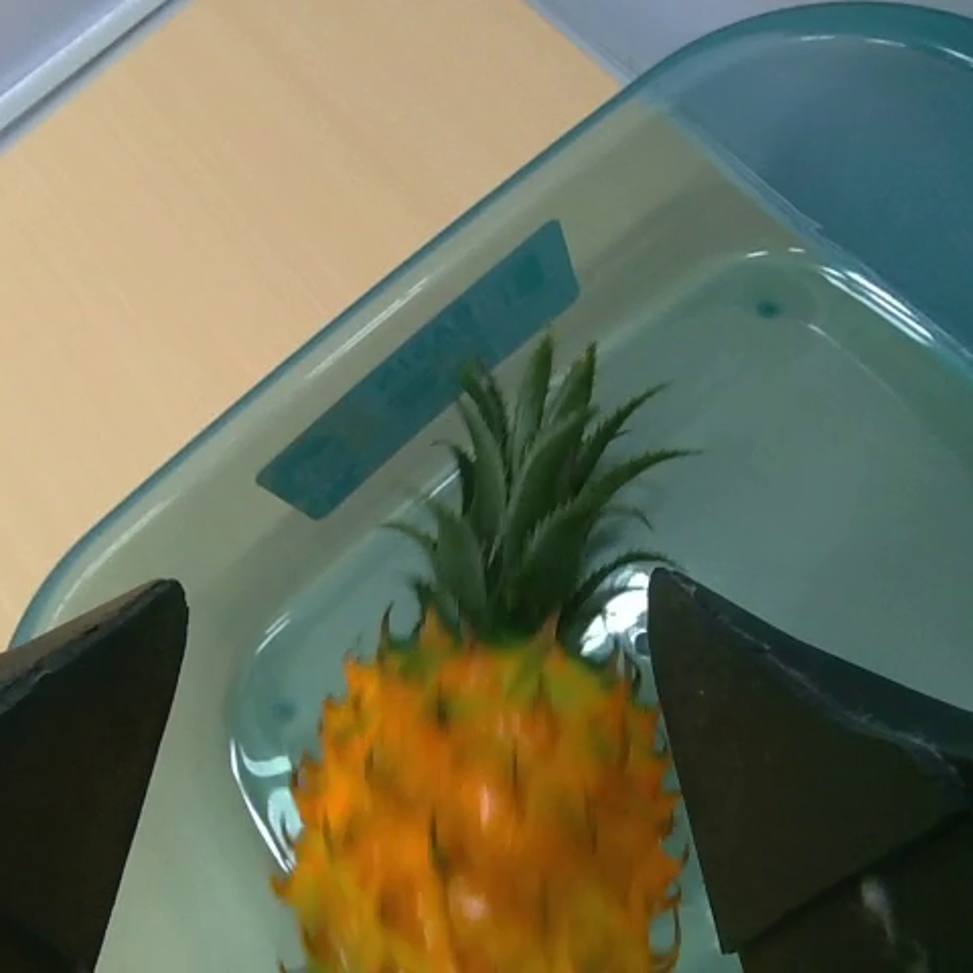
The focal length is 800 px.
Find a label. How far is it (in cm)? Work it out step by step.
Pixel: (418, 371)
Edges: (283, 499), (568, 253)
Span in the image = √((568 - 283)² + (499 - 253)²) = 376 px
Actual span ≈ 12.4 cm
Depth = focal length × actual span / span in the image = 800 × 12.4 / 376 = 26.4 cm
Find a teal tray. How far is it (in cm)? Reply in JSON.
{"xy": [803, 142], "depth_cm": 26.1}
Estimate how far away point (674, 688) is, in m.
0.134
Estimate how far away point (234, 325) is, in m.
0.346
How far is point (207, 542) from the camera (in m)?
0.253
